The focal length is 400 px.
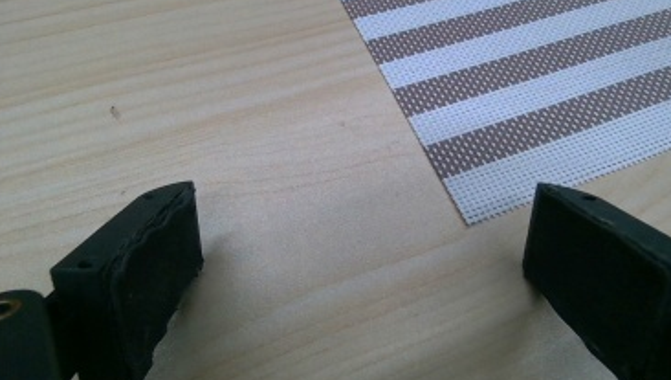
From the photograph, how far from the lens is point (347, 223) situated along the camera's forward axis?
10.6cm

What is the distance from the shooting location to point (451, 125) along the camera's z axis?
120 mm

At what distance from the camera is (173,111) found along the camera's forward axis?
0.12 metres

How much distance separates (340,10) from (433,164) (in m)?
0.07

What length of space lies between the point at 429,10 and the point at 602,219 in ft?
0.34

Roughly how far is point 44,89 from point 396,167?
0.12m

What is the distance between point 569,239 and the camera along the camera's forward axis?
7.4cm

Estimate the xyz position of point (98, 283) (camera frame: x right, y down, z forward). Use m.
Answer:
(-0.036, 0.014, 0.060)

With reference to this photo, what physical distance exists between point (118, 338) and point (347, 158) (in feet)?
0.24

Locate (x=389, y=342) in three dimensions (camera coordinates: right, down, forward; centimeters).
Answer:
(1.2, 3.5, 9.2)

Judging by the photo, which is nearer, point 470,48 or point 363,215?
point 363,215

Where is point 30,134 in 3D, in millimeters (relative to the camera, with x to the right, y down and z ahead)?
(-92, -17, 118)

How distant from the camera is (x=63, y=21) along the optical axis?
0.14 metres

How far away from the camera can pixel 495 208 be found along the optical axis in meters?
0.11

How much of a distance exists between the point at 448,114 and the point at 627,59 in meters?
0.07

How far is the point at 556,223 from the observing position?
0.251ft

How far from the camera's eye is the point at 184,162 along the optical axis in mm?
114

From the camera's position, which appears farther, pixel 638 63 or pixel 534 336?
pixel 638 63

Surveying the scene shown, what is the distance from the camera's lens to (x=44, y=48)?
0.440 ft

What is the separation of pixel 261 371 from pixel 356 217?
0.04 metres

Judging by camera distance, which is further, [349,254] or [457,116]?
[457,116]
